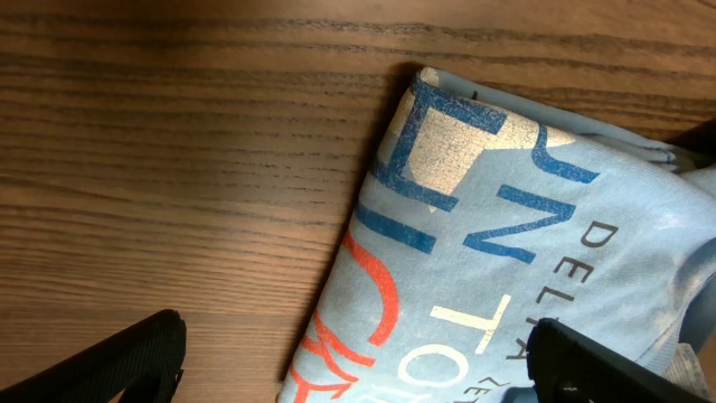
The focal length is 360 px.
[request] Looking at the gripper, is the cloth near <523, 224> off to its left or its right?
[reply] Right for the cloth near <523, 224>.
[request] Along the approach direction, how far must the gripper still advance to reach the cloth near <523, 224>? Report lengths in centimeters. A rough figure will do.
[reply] The cloth near <523, 224>: 6 cm.
